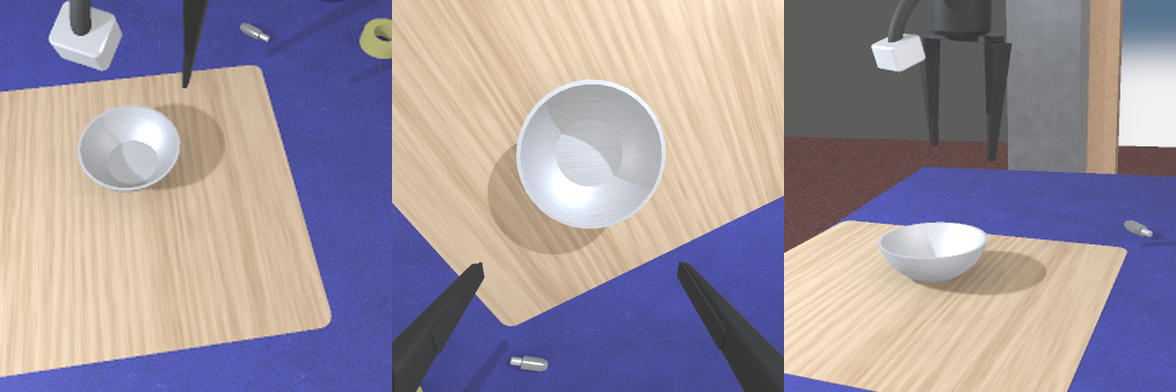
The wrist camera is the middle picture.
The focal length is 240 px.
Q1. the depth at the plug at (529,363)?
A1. Looks like 29.0cm.

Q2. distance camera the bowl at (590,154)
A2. About 21.7cm from the camera.

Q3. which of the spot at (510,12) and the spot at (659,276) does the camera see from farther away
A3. The spot at (659,276).

